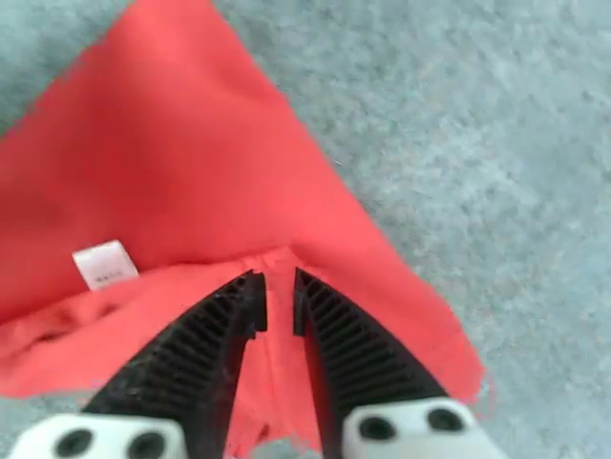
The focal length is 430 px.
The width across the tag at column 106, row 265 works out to 0.019 metres.
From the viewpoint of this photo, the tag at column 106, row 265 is 0.157 metres away.
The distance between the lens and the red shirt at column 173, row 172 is 0.148 metres.
